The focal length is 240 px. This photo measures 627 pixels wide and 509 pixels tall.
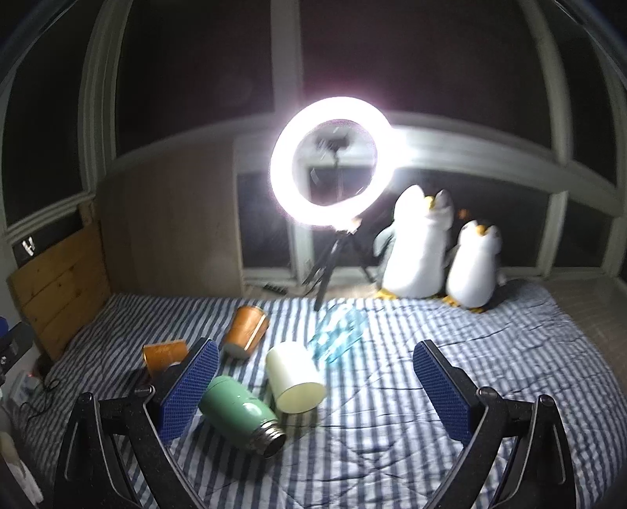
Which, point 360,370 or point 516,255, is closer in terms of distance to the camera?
point 360,370

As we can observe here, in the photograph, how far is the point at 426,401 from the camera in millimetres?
312

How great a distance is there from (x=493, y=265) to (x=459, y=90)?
0.484 meters

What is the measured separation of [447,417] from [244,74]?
2.360 feet

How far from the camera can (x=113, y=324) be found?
490mm

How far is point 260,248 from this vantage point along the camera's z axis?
0.717m

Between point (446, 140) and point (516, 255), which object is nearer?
point (446, 140)

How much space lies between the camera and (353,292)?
0.633 m

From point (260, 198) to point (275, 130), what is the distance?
20.3 cm

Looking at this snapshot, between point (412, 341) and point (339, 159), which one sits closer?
point (412, 341)

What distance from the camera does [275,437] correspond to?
9.38 inches

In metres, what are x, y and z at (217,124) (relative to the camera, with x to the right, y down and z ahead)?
(-0.250, -0.377, 0.505)

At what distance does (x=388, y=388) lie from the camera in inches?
13.69

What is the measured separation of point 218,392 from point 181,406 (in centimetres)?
24.8

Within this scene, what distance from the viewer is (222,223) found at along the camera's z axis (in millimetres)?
553

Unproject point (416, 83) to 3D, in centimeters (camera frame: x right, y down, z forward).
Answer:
(26.8, -48.8, 44.7)

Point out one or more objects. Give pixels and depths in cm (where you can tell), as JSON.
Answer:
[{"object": "green flask-like cup", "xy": [239, 415], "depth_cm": 25.2}, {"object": "tripod", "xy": [334, 253], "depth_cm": 56.4}, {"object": "cream cup", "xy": [295, 378], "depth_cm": 30.3}, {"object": "striped blanket", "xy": [392, 450], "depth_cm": 24.8}, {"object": "clear blue glass", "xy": [339, 333]}]

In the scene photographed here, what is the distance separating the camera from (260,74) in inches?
17.74
